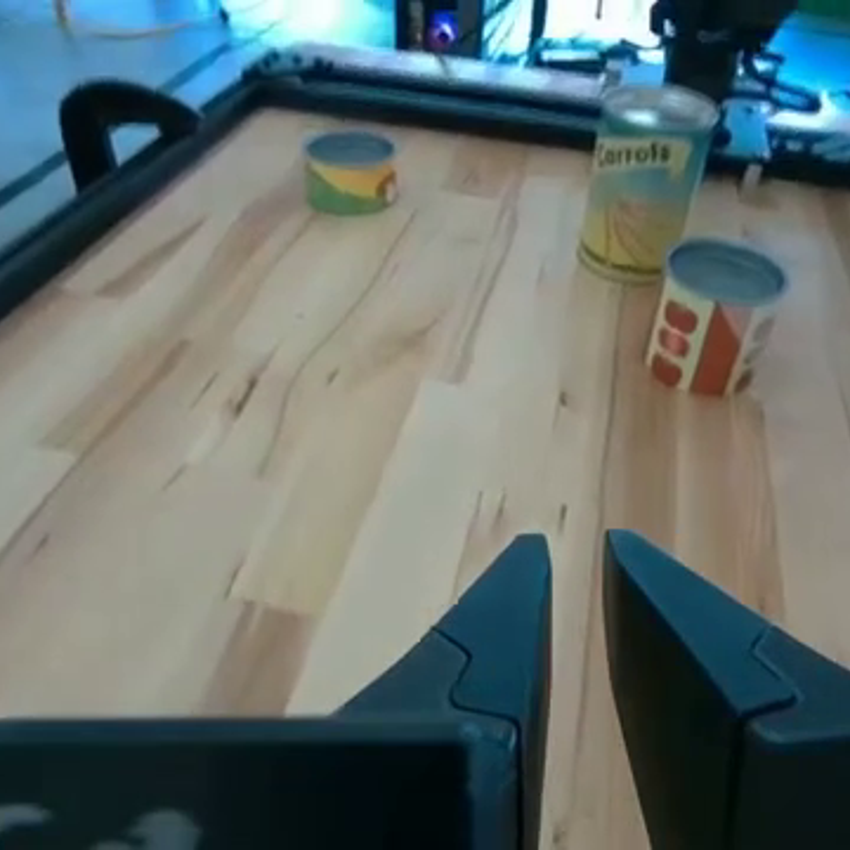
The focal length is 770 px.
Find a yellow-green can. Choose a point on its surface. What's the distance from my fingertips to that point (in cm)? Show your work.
Where the fingertips would meet: at (574, 567), depth ≈ 11.0 cm
Yellow-green can: at (655, 131), depth ≈ 41.7 cm
Forward = object depth − fingertip depth = 41.7 − 11.0 = 30.7 cm
Right of the fingertips ≈ 7.3 cm
Down from the fingertips ≈ -18.4 cm
Distance = √(forward² + right² + down²) = √(30.7² + 7.3² + (-18.4)²) = 36.5 cm
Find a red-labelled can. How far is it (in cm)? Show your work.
Pixel: (723, 282)
Edge pixels: (700, 393), (732, 241)
Span in the image = √((732 − 700)² + (393 − 241)²) = 155 px
Physical span ≈ 8.2 cm
Depth = focal length × physical span / span in the image = 770 × 8.2 / 155 = 40.7 cm
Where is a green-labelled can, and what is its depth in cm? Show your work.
Pixel: (350, 168)
Edge pixels: (305, 173), (393, 173)
Span in the image = 393 − 305 = 88 px
Physical span ≈ 5.7 cm
Depth = focal length × physical span / span in the image = 770 × 5.7 / 88 = 49.9 cm
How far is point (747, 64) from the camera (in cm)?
64.7
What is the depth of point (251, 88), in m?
0.63
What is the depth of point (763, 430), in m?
0.38
